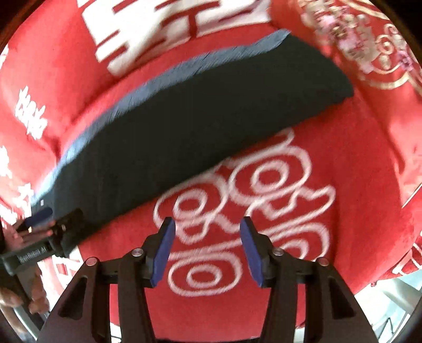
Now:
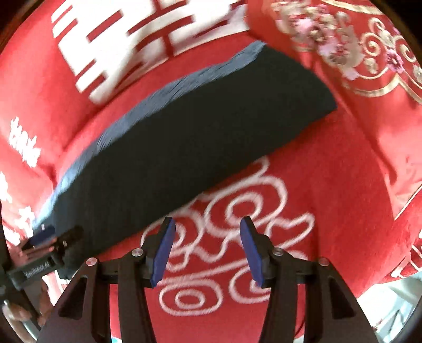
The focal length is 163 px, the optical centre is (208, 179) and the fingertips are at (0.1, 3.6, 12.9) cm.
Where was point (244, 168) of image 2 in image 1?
[271, 137]
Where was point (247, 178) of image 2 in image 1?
[273, 147]
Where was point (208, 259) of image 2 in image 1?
[230, 228]
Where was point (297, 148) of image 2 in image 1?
[319, 125]
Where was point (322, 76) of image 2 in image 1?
[340, 67]
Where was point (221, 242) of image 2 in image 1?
[245, 210]
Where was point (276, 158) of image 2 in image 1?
[300, 131]
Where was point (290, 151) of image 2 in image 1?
[313, 126]
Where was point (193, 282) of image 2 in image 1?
[210, 256]
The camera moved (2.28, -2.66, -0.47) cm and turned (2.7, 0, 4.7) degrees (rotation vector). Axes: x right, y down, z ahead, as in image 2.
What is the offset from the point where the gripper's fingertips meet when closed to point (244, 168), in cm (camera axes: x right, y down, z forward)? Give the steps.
Same point in image 1: (271, 137)
Lens distortion: too large to triangulate
Estimated depth ≈ 14.5 cm
Right of the camera = (x - centre x) · depth / focal length = (244 - 208) · 14.5 / 163 = 3.2 cm
Down from the camera = (y - centre y) · depth / focal length = (168 - 179) · 14.5 / 163 = -1.0 cm
Offset = (right, down, depth) - fingertips = (3.2, -1.0, 14.5) - (0.1, 3.6, 12.9) = (3.1, -4.6, 1.6) cm
Would closing now pinch that exact spot? no
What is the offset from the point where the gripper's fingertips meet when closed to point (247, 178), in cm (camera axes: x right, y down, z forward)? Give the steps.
Same point in image 1: (273, 147)
Lens distortion: too large to triangulate
Estimated depth ≈ 14.3 cm
Right of the camera = (x - centre x) · depth / focal length = (247 - 208) · 14.3 / 163 = 3.4 cm
Down from the camera = (y - centre y) · depth / focal length = (178 - 179) · 14.3 / 163 = -0.1 cm
Offset = (right, down, depth) - fingertips = (3.4, -0.1, 14.3) - (0.1, 3.6, 12.9) = (3.3, -3.7, 1.4) cm
Would closing now pinch that exact spot? no
